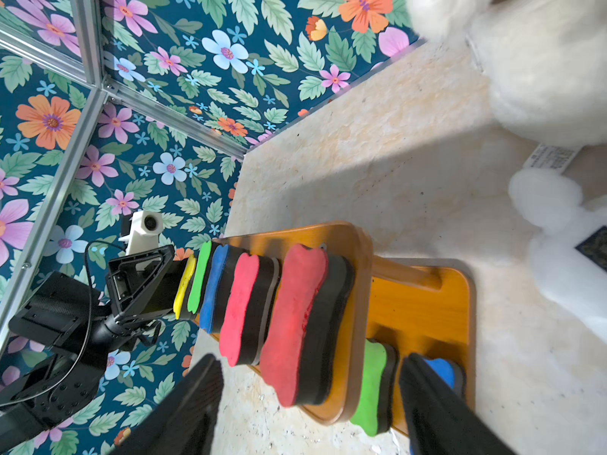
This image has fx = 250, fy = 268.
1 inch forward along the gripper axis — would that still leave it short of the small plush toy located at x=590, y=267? yes
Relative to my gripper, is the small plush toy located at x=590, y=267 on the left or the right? right
